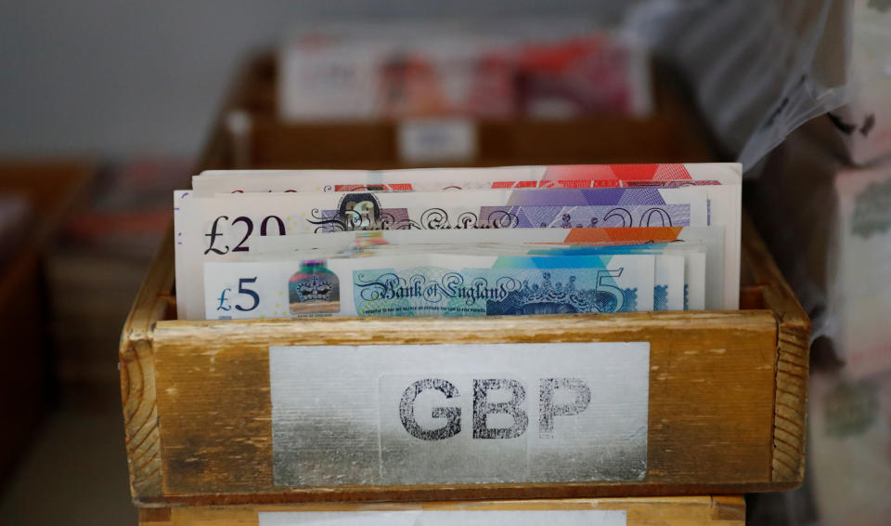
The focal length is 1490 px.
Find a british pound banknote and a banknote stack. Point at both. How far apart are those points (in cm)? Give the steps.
British pound banknote: pixel (431, 286), depth ≈ 40.7 cm
Banknote stack: pixel (457, 243), depth ≈ 41.5 cm
Offset in the image plane ≈ 1.4 cm
Depth offset = 41.5 − 40.7 = 0.8 cm
Distance = √(offset in the image plane² + depth offset²) = √(1.4² + 0.8²) = 1.6 cm
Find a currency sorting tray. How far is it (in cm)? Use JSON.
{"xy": [686, 396], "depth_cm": 39.9}
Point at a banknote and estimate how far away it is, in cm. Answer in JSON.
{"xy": [463, 177], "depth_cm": 42.2}
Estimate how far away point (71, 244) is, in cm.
70.6
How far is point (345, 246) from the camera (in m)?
0.413
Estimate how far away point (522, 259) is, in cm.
40.4
